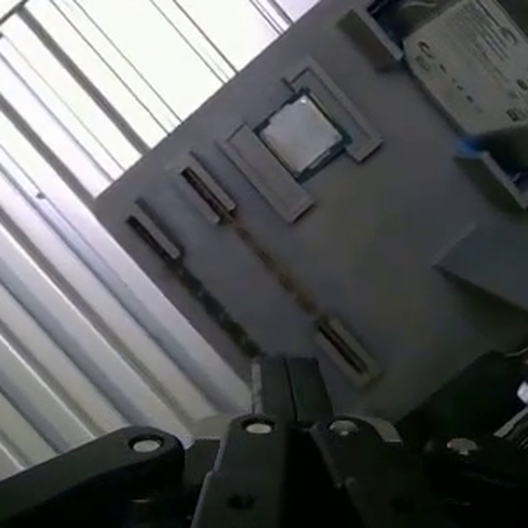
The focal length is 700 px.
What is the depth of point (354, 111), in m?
0.349
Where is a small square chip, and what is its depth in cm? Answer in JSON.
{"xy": [298, 131], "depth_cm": 35.1}
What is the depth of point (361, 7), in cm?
32.1
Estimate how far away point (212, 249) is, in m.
0.359
